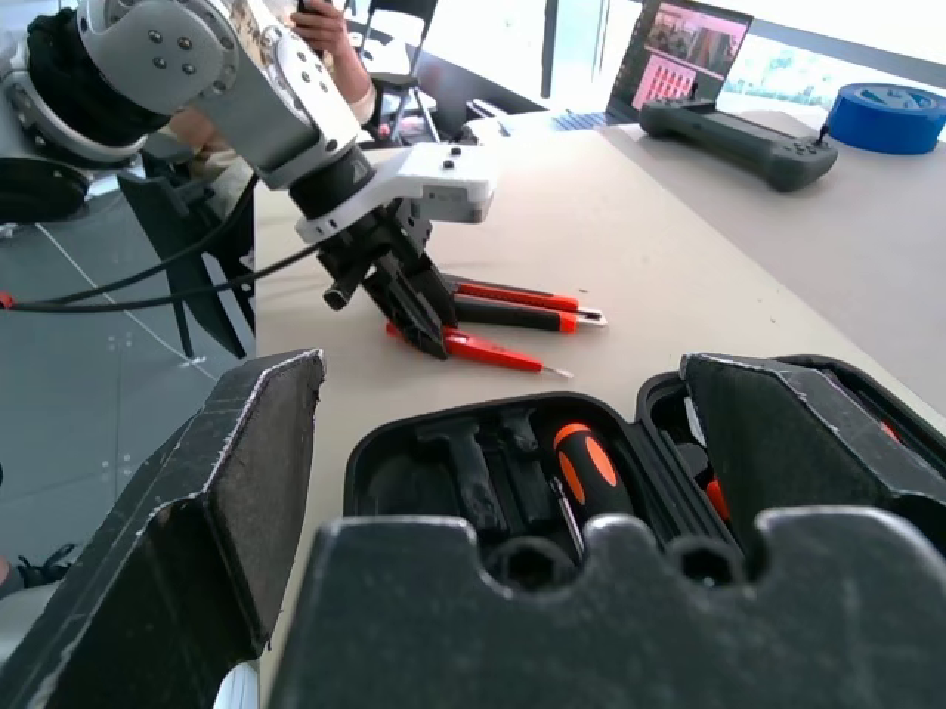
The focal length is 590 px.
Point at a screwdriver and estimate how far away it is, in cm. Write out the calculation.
Pixel: (589, 473)
Edge pixels: (567, 484), (613, 463)
Apparent span = √((613 − 567)² + (484 − 463)²) = 51 px
Physical span ≈ 2.3 cm
Distance = focal length × physical span / apparent span = 590 × 2.3 / 51 = 26.6 cm
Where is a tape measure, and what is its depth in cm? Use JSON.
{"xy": [892, 118], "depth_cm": 62.3}
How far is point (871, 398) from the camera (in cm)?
30.6
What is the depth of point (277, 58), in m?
0.27
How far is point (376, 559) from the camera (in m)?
0.05
